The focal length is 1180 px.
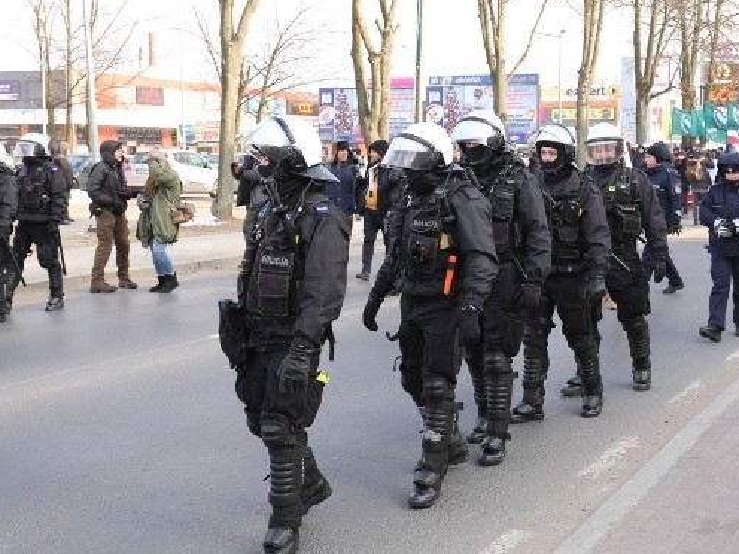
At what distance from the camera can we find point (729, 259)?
408 inches

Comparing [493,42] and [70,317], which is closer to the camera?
[70,317]

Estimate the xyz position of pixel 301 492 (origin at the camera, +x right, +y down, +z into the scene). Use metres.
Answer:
(-0.28, 0.90, 4.99)

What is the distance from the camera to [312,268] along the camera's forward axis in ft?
15.5

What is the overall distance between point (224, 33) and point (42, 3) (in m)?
26.0

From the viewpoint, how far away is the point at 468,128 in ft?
20.3

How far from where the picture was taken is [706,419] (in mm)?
7032

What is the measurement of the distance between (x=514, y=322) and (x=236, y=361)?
6.18ft

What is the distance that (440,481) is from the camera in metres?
5.55

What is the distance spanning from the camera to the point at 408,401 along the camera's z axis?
7.90 m

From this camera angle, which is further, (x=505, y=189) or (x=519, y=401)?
(x=519, y=401)

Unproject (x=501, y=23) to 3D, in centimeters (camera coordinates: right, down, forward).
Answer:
(326, -629, 2902)

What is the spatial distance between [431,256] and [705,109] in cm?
3906

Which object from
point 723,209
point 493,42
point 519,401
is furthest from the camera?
point 493,42

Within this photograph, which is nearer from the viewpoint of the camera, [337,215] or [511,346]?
[337,215]

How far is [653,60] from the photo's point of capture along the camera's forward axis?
1583 inches

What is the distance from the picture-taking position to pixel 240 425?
7.20 metres

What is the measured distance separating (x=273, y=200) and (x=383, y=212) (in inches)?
361

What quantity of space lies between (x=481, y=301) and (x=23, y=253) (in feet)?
27.9

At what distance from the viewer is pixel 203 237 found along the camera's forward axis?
22013 millimetres

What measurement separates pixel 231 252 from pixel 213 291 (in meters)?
4.30

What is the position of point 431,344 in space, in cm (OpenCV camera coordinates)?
(29, 32, 560)

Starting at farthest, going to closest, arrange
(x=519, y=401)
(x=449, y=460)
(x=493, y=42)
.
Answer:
(x=493, y=42) → (x=519, y=401) → (x=449, y=460)
